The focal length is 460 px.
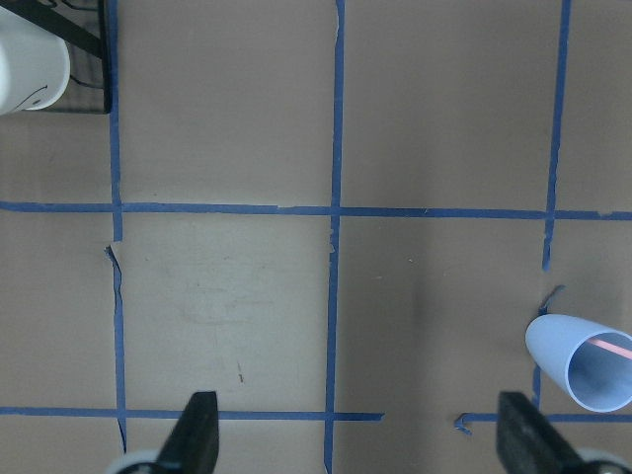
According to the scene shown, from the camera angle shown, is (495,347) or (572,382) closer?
(572,382)

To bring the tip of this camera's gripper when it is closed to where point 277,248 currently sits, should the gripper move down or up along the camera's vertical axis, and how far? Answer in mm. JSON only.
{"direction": "up", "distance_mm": 47}

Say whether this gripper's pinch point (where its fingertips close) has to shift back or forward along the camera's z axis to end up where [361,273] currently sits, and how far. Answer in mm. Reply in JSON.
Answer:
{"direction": "forward", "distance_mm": 357}

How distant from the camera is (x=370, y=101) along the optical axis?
0.497 m

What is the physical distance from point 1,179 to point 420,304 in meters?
0.483

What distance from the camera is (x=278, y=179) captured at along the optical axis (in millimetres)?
504

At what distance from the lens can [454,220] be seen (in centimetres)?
51.3

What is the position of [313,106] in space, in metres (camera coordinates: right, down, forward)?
(-0.006, -0.144, 0.497)

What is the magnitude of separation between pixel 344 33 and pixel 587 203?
329 millimetres

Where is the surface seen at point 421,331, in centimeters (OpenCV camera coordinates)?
(11.8, 10.6, 52.6)

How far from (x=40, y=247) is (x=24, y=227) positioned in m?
0.028

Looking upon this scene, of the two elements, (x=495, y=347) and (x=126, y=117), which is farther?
(x=495, y=347)

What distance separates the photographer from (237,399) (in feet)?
1.741

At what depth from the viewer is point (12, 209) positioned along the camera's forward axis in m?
0.502

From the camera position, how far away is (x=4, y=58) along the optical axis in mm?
335

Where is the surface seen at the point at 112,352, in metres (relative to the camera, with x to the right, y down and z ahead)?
(-0.235, 0.129, 0.522)

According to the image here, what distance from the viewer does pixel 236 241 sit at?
51.1 centimetres

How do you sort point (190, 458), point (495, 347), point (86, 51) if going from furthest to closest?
point (495, 347) > point (86, 51) > point (190, 458)

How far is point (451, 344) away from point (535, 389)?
116mm

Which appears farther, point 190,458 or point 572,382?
point 572,382

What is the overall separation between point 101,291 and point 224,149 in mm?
212

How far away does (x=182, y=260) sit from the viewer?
512 mm

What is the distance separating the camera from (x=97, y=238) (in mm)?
507

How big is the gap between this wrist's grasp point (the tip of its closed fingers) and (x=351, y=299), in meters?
0.361

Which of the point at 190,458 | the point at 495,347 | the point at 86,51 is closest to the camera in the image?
the point at 190,458

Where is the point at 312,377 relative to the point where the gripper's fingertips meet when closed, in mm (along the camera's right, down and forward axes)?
(-19, 103, 369)

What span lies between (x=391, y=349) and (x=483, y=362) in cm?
10.9
